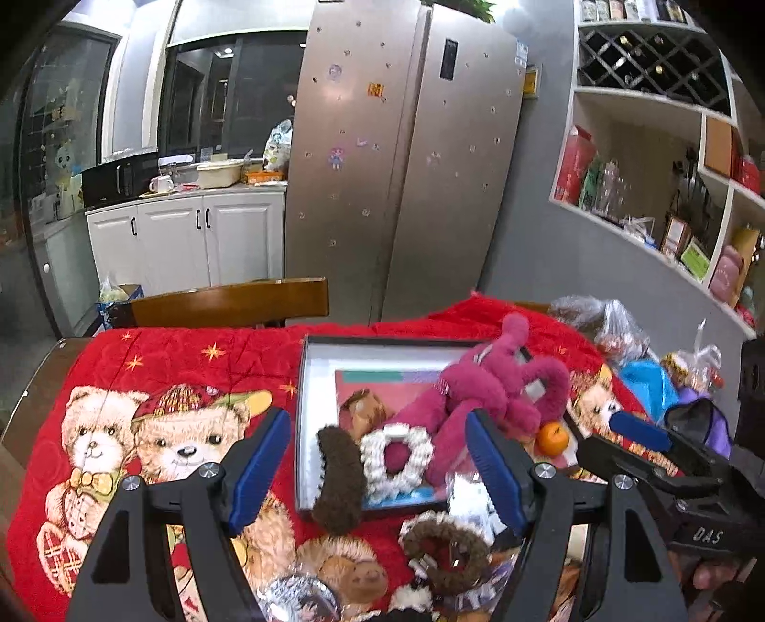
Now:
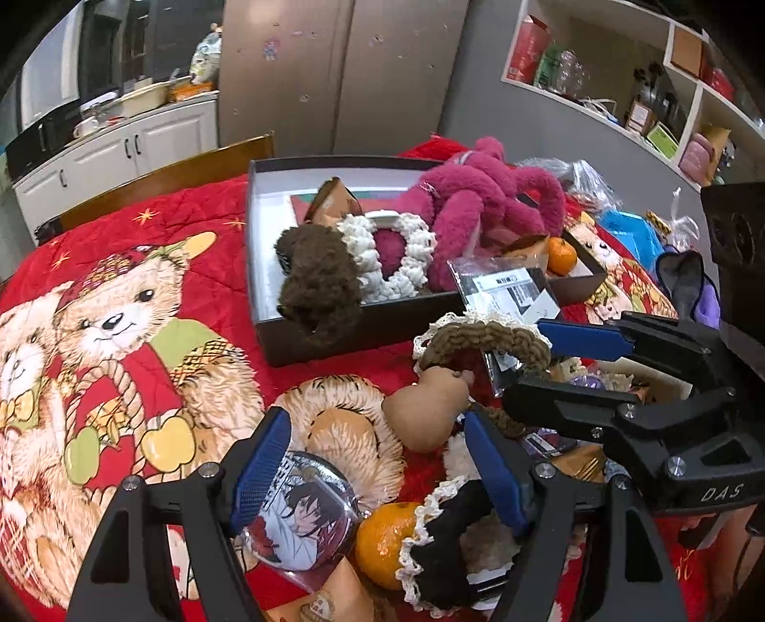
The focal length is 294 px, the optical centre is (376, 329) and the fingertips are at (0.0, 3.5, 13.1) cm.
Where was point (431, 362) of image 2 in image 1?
[408, 542]
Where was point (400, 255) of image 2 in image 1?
[404, 463]
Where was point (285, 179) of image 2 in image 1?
[332, 351]
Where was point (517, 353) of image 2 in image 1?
[464, 545]
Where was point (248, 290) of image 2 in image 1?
[294, 466]
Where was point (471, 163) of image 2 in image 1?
[485, 364]
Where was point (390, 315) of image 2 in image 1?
[388, 510]
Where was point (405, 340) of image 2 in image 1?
[399, 518]
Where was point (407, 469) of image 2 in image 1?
[373, 599]
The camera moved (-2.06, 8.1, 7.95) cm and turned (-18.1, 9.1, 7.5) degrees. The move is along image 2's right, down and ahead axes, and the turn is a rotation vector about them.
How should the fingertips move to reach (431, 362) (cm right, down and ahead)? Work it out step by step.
In image 1: (408, 542)
Lens distortion: too large to triangulate
Depth by eye ~ 15.0 cm
Right of the camera = (x - centre x) * depth / focal length = (431 - 376) * 15.0 / 294 = 2.8 cm
Down from the camera = (y - centre y) * depth / focal length = (362 - 329) * 15.0 / 294 = 1.7 cm
From the fingertips = (right, down, depth) - fingertips = (2.8, 1.7, 15.0) - (0.0, 3.5, 13.1) = (2.8, -1.8, 1.9) cm
Is that point where the fingertips would close? no
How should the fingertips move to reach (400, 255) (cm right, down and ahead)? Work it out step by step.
In image 1: (404, 463)
Lens distortion: too large to triangulate
Depth by eye ~ 18.2 cm
Right of the camera ~ 1.6 cm
Down from the camera ~ -4.7 cm
From the fingertips = (right, down, depth) - fingertips = (1.6, -4.7, 18.2) - (0.0, 3.5, 13.1) = (1.6, -8.2, 5.1) cm
Is that point where the fingertips would close? no
